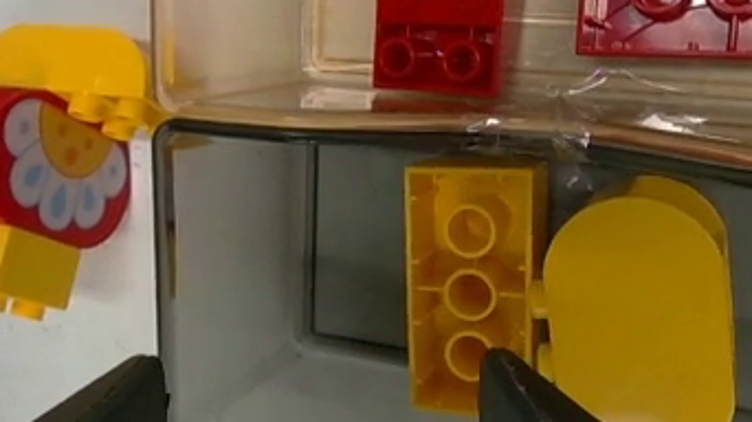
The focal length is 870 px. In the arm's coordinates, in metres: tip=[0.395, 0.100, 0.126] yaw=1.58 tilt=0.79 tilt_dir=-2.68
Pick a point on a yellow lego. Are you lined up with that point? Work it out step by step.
Yellow lego: pixel (476, 220)
Where the gripper would land if lowered vertically: (455, 284)
Gap right in the image ≈ 0.005 m
Gap up in the image ≈ 0.016 m
Image right, in the arm's axes = (cos(yaw), sin(yaw)) = (cos(1.58), sin(1.58)) = (-0.009, 1.000)
Image up, in the arm's axes = (-sin(yaw), cos(yaw)) = (-1.000, -0.009)
Move = gap right · image right + gap up · image up = 0.005 · (-0.009, 1.000) + 0.016 · (-1.000, -0.009) = (-0.016, 0.005) m
New position = tip + move = (0.395, 0.100) + (-0.016, 0.005) = (0.379, 0.105) m
Length of the move = √((-0.016)² + 0.005²) = 0.017 m
Lined up (within 0.02 m)? 0.017 < 0.02, so yes
